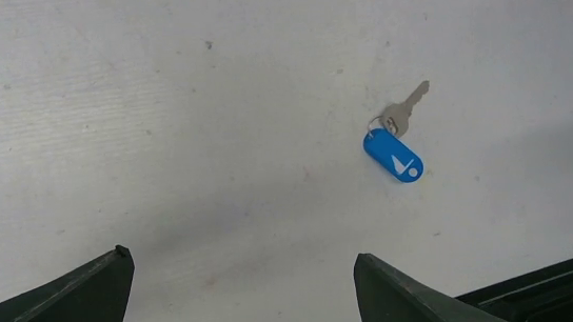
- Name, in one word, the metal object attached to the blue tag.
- Key
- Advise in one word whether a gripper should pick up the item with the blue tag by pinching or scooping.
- Pinching
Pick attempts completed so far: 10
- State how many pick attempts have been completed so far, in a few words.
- 10 pick attempts
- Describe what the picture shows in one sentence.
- A small metal key with a blue tag lies on a pale, speckled surface, with two dark gripper fingers at the bottom edge.
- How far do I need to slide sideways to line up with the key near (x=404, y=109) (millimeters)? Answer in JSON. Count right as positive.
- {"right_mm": 115}
